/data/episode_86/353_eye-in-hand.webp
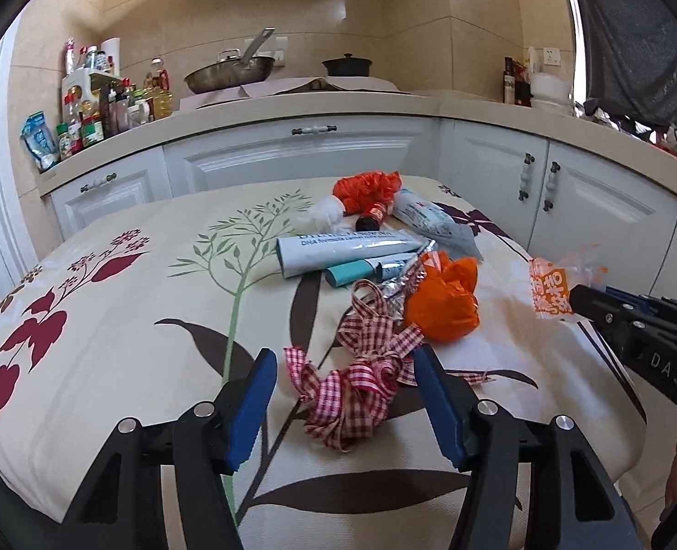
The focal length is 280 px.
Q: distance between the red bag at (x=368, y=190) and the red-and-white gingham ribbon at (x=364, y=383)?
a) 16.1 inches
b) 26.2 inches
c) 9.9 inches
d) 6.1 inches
c
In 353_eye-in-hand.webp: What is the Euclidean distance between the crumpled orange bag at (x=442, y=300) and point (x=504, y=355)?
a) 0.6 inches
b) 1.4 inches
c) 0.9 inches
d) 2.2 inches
d
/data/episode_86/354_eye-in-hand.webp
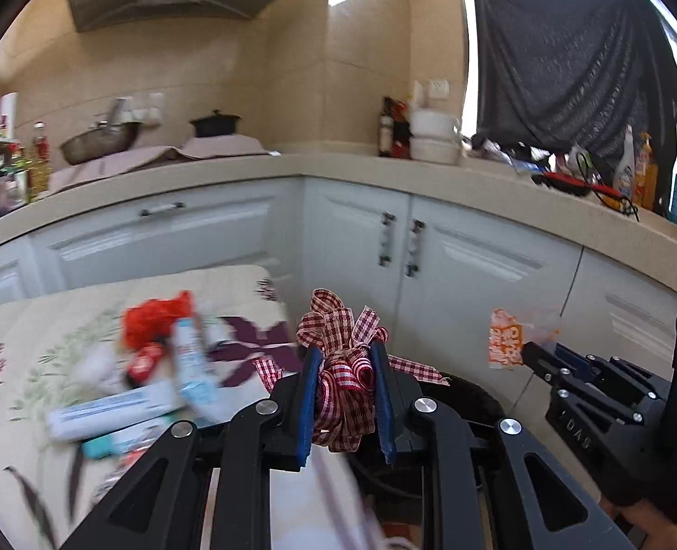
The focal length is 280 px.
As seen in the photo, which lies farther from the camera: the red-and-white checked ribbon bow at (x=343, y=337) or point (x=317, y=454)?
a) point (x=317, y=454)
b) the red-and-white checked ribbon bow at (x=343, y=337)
a
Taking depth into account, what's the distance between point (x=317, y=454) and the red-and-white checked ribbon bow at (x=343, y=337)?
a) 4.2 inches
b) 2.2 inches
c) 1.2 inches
a
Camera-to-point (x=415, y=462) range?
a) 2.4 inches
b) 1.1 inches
a
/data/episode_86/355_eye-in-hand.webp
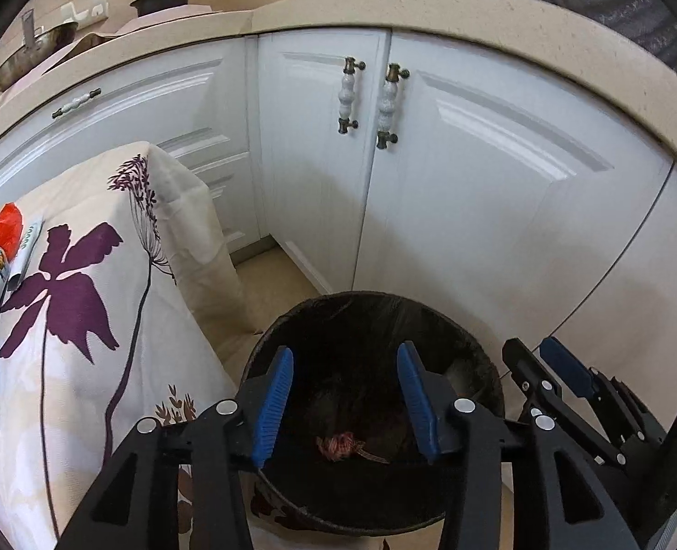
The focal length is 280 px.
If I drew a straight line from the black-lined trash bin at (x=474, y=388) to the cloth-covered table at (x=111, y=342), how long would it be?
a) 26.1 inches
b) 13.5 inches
b
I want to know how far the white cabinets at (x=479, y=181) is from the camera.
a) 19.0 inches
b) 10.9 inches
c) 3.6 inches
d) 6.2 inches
b
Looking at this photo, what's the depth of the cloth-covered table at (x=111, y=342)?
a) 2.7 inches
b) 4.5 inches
b
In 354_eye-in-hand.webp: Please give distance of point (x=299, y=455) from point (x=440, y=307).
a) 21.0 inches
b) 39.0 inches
a
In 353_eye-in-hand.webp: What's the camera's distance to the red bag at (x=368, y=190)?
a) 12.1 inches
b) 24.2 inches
a
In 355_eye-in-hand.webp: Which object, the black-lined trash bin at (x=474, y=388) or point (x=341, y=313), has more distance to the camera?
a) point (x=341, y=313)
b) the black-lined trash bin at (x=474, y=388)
a
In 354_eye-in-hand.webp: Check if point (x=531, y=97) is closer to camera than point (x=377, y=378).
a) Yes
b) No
b
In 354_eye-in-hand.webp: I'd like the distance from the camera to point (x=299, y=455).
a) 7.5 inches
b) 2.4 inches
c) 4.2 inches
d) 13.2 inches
b
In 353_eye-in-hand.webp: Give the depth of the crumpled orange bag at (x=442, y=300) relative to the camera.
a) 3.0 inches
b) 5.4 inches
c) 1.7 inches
b
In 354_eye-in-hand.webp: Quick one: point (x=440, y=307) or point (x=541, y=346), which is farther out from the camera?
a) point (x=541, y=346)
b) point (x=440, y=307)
b
